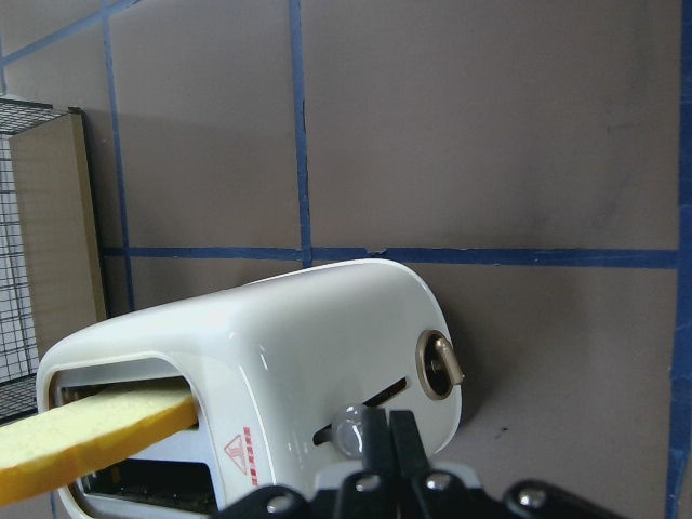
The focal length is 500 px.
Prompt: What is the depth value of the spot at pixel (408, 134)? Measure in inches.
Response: 13 inches

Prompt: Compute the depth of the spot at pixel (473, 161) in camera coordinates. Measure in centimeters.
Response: 30 centimeters

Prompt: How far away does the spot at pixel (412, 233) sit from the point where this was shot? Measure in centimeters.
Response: 33 centimeters

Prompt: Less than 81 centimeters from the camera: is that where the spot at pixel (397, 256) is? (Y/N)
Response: Y

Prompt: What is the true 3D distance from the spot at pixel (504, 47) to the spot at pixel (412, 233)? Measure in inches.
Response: 5 inches

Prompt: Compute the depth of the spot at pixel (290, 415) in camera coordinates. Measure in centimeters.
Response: 20 centimeters

